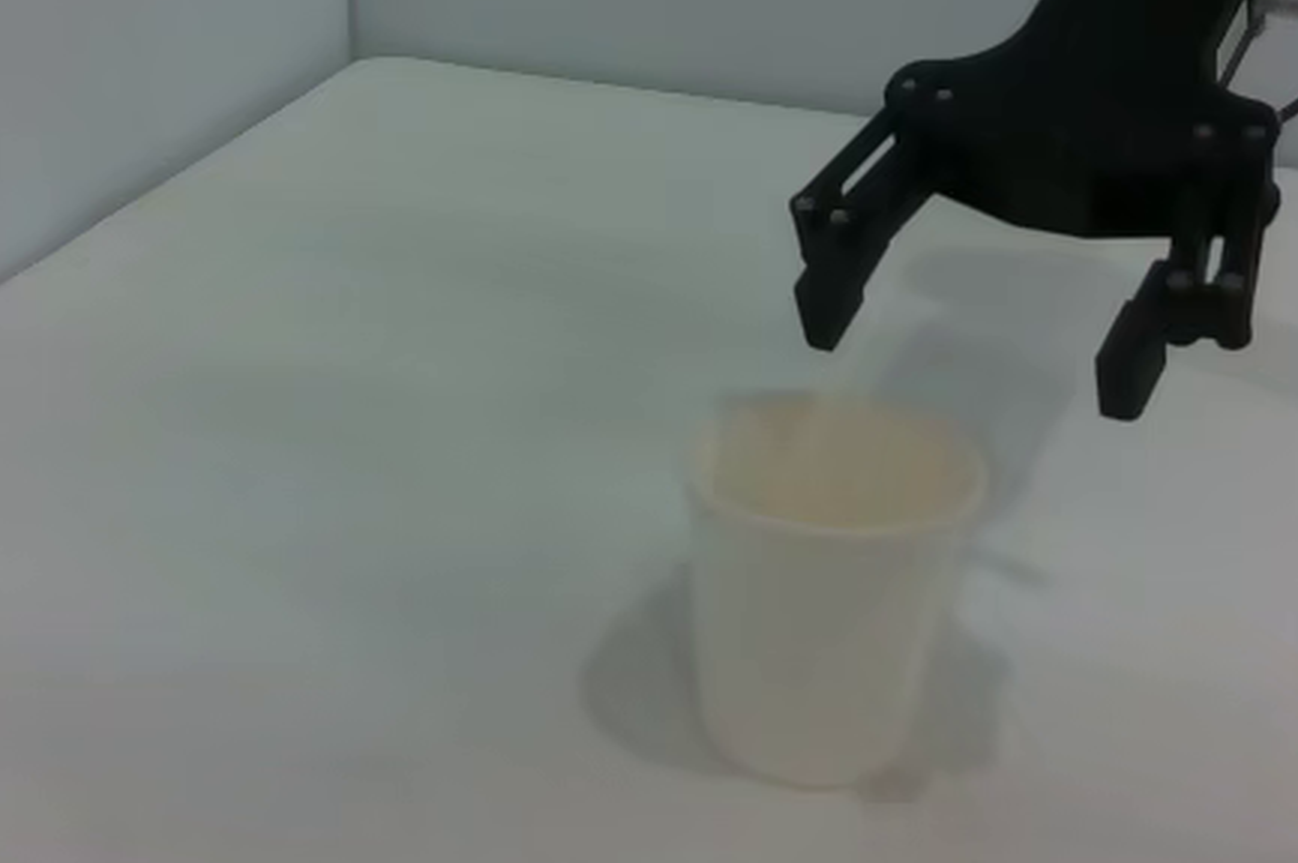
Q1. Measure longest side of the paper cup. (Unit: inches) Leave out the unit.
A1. 3.9

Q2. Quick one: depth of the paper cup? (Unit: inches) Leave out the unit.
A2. 16.7

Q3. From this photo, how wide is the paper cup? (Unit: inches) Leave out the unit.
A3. 2.5

